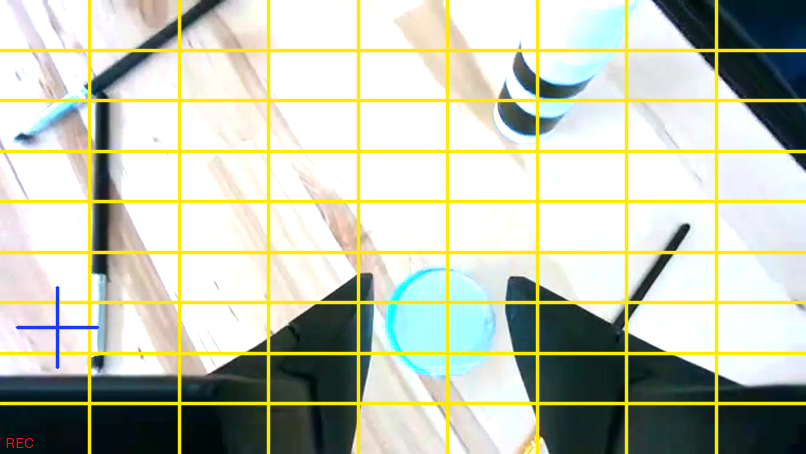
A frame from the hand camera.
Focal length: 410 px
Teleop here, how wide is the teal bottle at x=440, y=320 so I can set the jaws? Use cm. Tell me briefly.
Approximately 3.1 cm.
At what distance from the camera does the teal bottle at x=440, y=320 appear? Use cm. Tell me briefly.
I'd estimate 11.9 cm.
